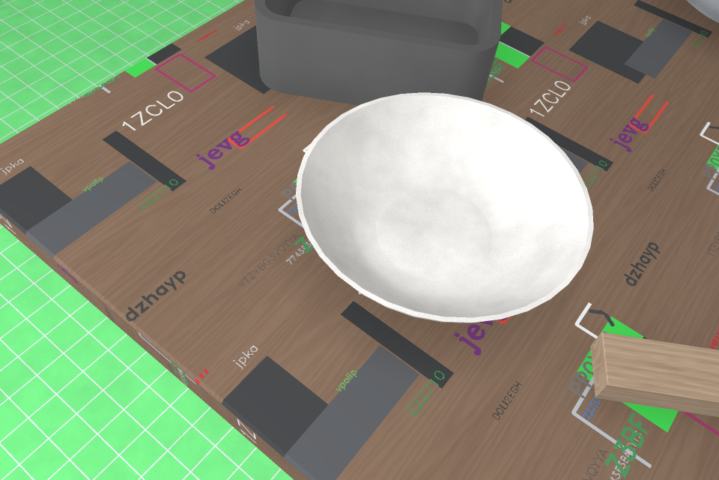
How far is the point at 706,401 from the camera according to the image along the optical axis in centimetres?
34.4

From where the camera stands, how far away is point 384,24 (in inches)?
21.82

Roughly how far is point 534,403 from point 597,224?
0.148 metres

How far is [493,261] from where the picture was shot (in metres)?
0.407

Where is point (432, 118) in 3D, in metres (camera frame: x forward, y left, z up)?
(0.444, -0.052, 0.086)

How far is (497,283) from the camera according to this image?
0.392 meters

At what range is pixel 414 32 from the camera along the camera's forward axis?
55.0cm

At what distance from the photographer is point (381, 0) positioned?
56.0 cm

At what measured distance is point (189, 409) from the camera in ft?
3.778

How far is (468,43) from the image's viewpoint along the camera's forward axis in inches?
21.49

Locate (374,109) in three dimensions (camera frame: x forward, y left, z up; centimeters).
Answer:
(43.2, -1.1, 9.0)

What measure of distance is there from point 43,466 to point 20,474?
0.036m

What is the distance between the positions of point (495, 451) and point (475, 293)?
0.310 ft

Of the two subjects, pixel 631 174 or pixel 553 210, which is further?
pixel 631 174

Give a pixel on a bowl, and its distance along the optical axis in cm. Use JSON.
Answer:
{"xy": [444, 207], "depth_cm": 43.2}

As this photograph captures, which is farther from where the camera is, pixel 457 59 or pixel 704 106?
pixel 704 106

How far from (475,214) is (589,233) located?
0.269 feet

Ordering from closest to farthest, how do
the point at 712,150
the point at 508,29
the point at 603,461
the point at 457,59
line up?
the point at 603,461
the point at 457,59
the point at 712,150
the point at 508,29
